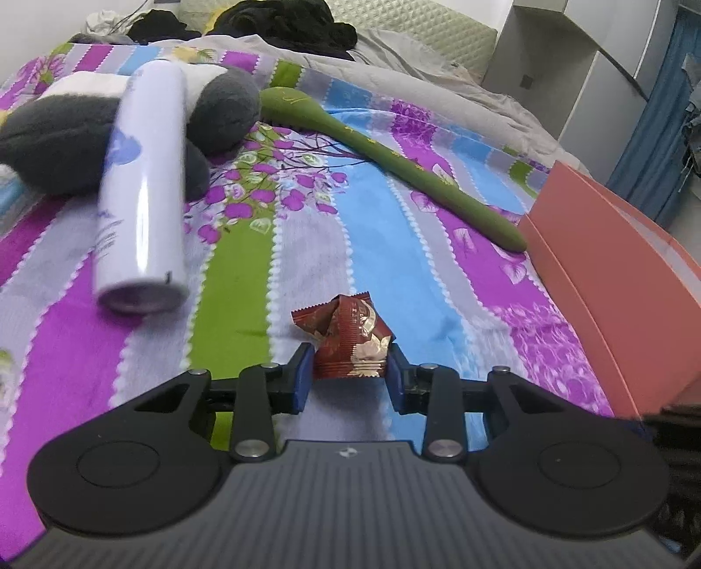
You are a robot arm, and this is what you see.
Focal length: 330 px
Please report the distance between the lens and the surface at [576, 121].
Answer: 146 cm
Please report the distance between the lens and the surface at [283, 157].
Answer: 35 cm
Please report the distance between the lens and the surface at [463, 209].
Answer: 36 cm
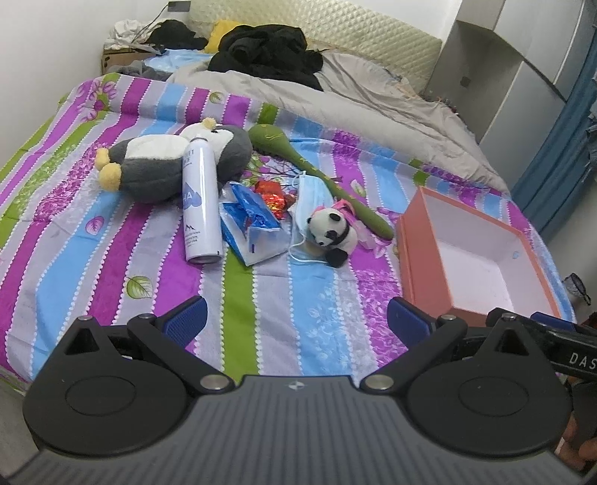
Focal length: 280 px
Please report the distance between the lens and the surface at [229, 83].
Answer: 73 cm
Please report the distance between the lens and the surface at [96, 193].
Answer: 45 cm
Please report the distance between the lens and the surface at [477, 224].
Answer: 56 cm
